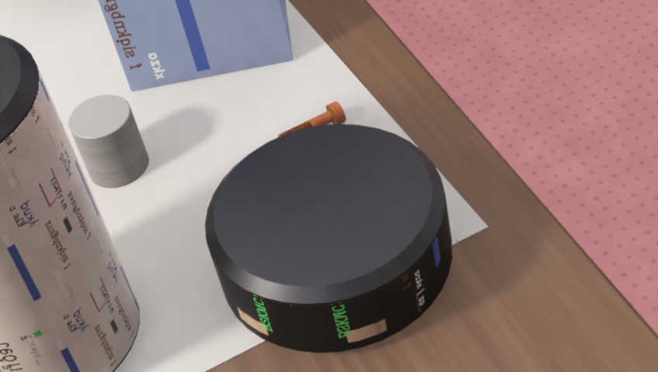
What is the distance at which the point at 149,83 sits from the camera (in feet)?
1.82

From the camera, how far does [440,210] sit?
0.44 meters

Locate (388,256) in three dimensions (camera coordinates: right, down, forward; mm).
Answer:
(20, 23, 423)

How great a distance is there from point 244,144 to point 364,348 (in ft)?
0.39

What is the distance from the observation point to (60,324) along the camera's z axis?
41.8cm

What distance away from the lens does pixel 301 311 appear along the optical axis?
16.65 inches

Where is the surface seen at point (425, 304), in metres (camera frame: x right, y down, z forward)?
(0.033, 0.041, 0.442)

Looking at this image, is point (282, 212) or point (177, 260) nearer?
point (282, 212)

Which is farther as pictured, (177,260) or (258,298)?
(177,260)

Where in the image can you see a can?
[330, 237]

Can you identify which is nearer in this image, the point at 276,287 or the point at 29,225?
the point at 29,225

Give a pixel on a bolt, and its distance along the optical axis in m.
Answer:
(324, 118), 0.517 m

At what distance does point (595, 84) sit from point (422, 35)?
0.845 feet

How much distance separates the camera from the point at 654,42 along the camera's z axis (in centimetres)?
167.9

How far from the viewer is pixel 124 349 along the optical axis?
44.9 centimetres

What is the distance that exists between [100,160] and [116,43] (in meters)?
0.06

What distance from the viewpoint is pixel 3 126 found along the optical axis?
1.208ft

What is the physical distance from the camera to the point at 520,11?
1.77 meters

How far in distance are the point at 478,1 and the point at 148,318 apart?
139.2 cm
